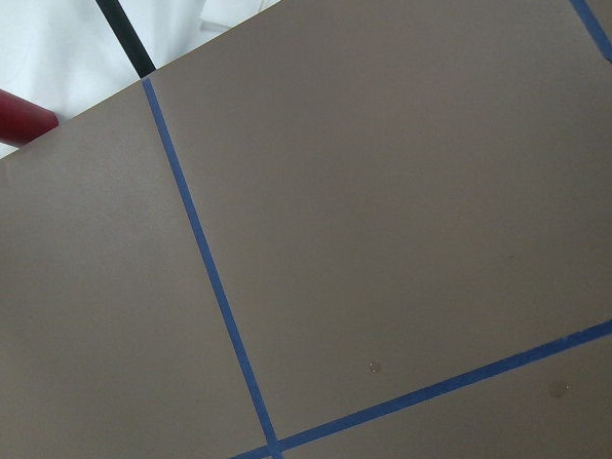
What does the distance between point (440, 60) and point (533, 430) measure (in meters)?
0.33

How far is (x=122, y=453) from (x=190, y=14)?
0.53 m

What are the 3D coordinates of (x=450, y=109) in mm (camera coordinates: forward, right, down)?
(431, 130, -109)

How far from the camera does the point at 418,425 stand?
0.41m

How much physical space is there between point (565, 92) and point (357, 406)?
12.86 inches

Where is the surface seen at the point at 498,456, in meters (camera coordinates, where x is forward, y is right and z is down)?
(0.391, 0.158, 0.187)

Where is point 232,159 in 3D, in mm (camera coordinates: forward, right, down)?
(484, -74, -71)

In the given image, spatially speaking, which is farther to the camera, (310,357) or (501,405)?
(310,357)

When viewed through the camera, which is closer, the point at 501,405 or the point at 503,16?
the point at 501,405

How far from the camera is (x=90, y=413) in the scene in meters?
0.50

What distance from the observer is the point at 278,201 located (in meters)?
0.47

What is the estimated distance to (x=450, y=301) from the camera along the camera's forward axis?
41.4 cm

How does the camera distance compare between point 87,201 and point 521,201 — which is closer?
point 521,201

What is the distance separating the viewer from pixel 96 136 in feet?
1.74

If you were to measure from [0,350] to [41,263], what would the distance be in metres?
0.11

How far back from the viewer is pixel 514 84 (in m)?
0.42

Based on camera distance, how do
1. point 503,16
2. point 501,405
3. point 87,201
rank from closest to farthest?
point 501,405, point 503,16, point 87,201

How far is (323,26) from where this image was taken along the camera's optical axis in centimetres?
47.2

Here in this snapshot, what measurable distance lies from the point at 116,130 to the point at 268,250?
0.728 feet

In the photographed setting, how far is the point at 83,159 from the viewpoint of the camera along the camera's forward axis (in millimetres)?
532

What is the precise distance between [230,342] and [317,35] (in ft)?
1.03

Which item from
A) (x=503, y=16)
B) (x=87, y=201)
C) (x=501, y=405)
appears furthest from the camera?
(x=87, y=201)

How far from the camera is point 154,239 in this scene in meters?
0.50
